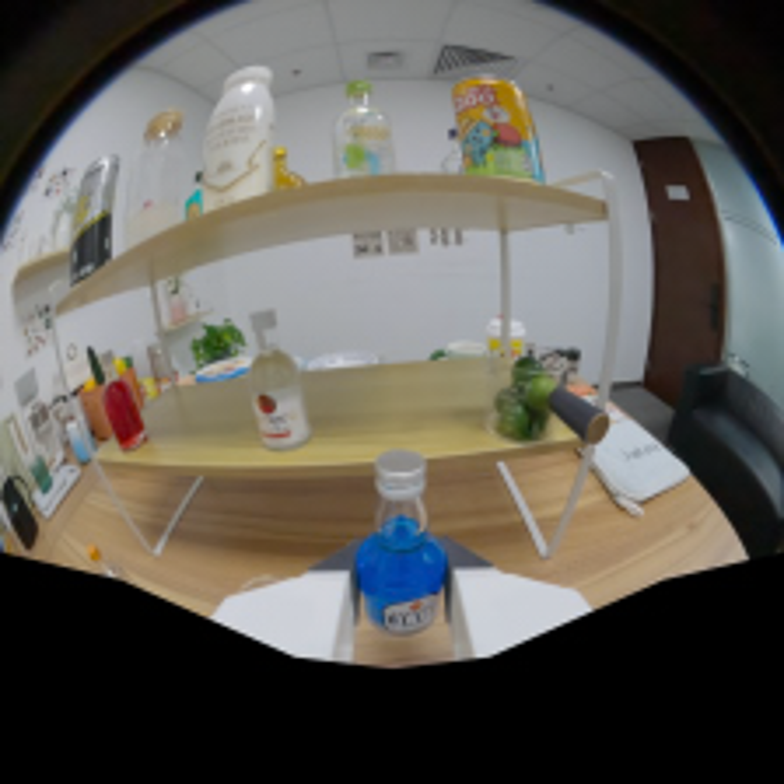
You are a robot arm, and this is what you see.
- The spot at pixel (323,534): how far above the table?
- 0.000 m.
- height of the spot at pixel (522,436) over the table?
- 0.167 m.
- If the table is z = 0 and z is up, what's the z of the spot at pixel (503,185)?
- 0.326 m.
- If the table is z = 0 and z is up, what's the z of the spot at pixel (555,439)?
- 0.161 m.
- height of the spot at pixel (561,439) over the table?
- 0.161 m.
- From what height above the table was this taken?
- 0.282 m.
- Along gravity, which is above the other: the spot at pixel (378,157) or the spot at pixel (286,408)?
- The spot at pixel (378,157).
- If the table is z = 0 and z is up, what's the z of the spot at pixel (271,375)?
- 0.219 m.
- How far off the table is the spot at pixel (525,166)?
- 0.344 m.
